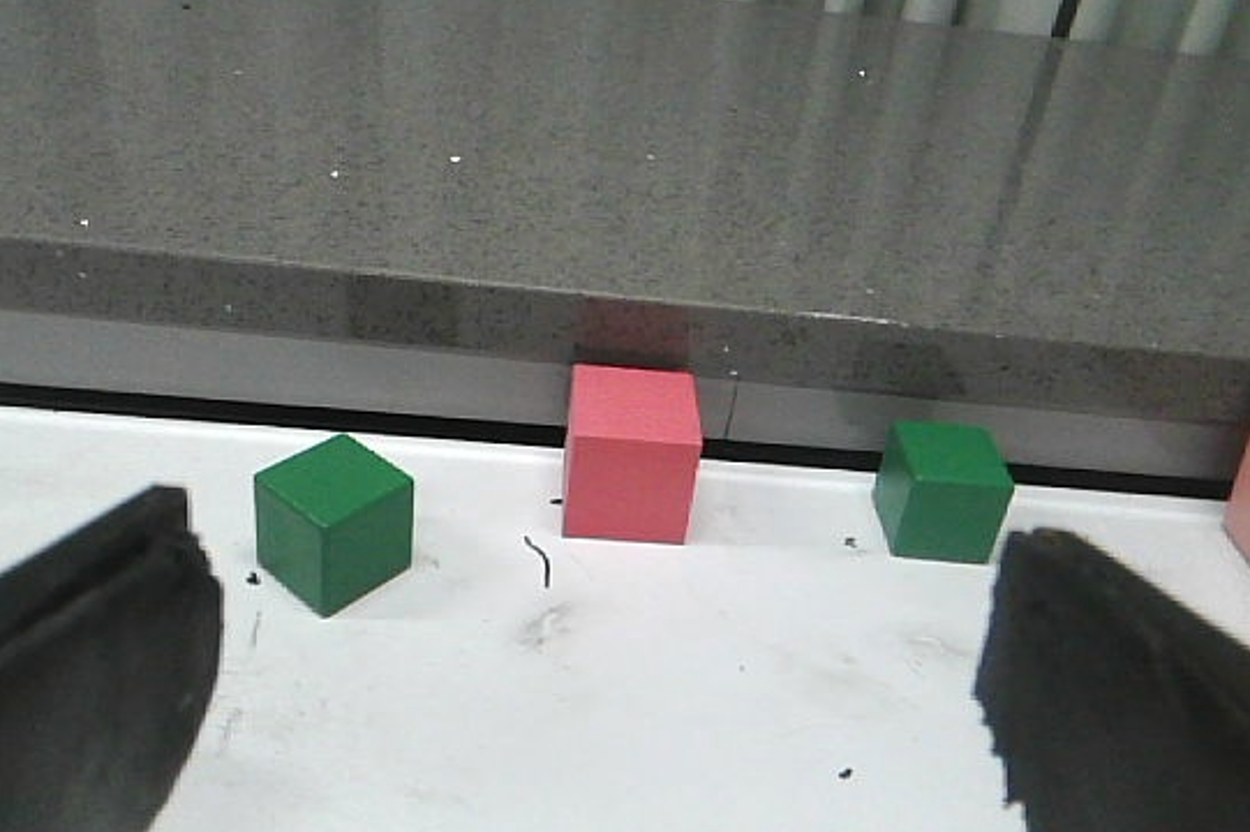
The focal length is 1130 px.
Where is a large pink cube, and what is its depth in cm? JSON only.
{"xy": [634, 447], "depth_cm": 51.2}
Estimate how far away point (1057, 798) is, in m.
0.095
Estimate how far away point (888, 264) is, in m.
0.625
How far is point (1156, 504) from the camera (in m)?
0.621
